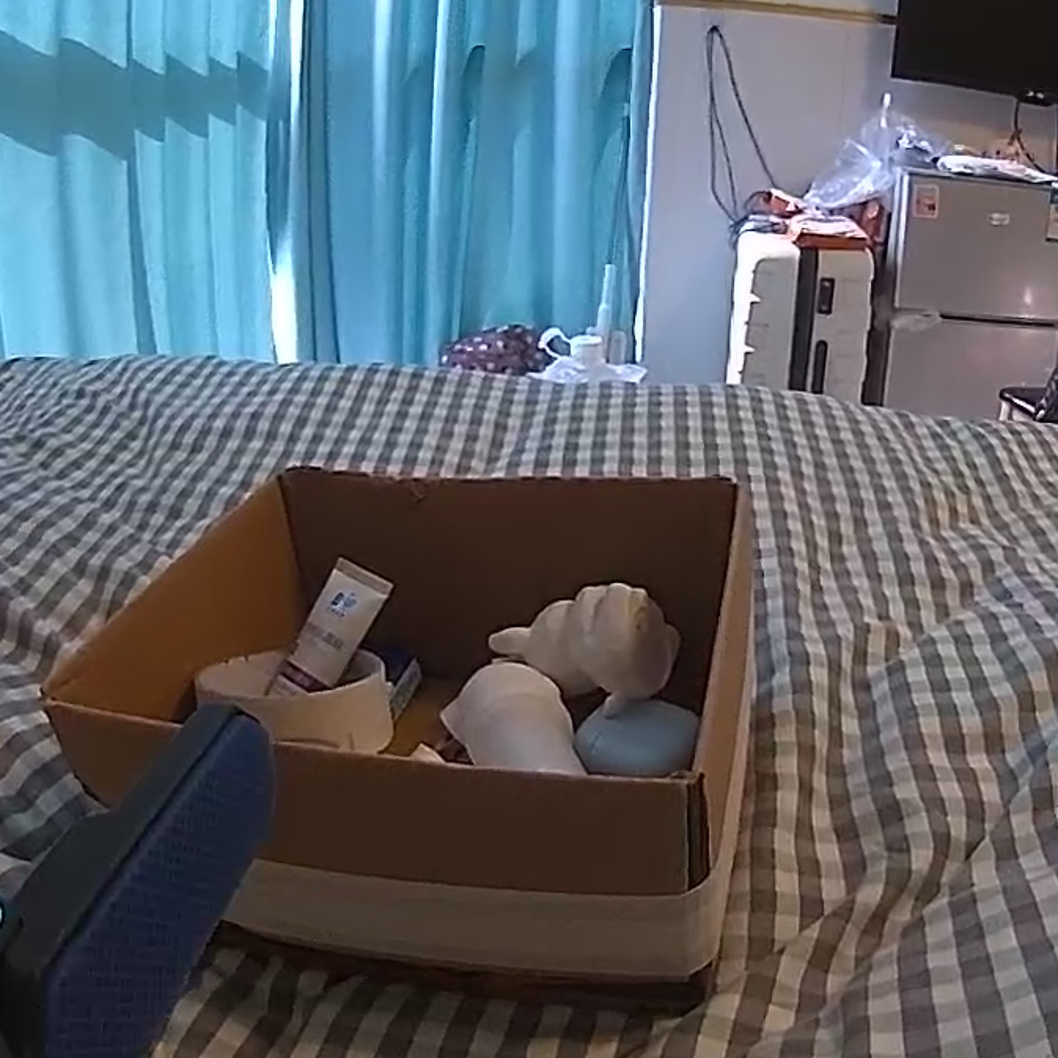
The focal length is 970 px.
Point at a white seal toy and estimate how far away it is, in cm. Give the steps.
Pixel: (607, 635)
Endpoints: (564, 601), (618, 708)
Size in pixels = √((618 - 564)² + (708 - 601)²) = 120 px
Physical size ≈ 5.0 cm
Depth = focal length × physical size / size in pixels = 970 × 5.0 / 120 = 40.4 cm
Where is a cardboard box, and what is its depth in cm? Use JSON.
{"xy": [467, 877], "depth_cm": 25.2}
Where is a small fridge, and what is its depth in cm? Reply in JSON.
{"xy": [983, 252], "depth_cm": 195.0}
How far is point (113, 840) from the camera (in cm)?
7.1
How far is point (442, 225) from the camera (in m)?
2.392
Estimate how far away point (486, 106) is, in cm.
233.3
